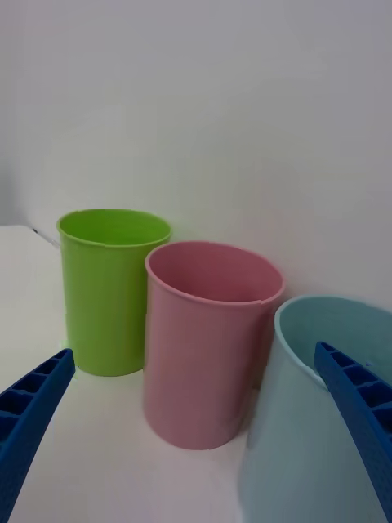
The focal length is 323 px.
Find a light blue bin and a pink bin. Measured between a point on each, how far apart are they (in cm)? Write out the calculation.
Light blue bin: at (328, 425), depth ~ 23.1 cm
Pink bin: at (207, 343), depth ~ 32.9 cm
Difference across the image ~ 9.1 cm
Depth difference = 32.9 - 23.1 = 9.8 cm
Straight-line distance = sqrt(difference across the image**2 + depth difference**2) = sqrt(9.1**2 + 9.8**2) = 13.4 cm
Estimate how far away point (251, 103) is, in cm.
41.9
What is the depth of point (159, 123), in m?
0.529
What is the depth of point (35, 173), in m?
0.876
